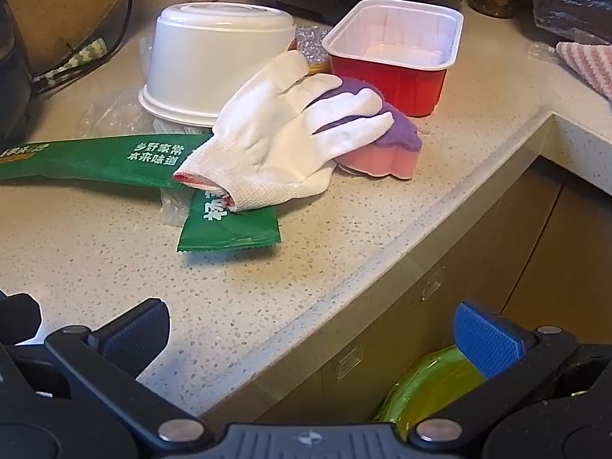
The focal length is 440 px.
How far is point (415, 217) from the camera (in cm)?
29.4
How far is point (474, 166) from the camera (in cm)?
33.3
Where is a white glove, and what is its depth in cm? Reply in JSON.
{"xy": [288, 140], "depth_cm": 30.1}
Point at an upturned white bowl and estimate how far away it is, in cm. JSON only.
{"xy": [215, 57], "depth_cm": 30.9}
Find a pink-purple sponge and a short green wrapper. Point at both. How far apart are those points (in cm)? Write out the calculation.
Pink-purple sponge: at (391, 151), depth ~ 30.5 cm
Short green wrapper: at (227, 228), depth ~ 25.1 cm
Offset across the image ~ 11.7 cm
Depth offset = 30.5 - 25.1 = 5.4 cm
Distance = sqrt(offset across the image**2 + depth offset**2) = sqrt(11.7**2 + 5.4**2) = 12.9 cm
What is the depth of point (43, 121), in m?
0.417
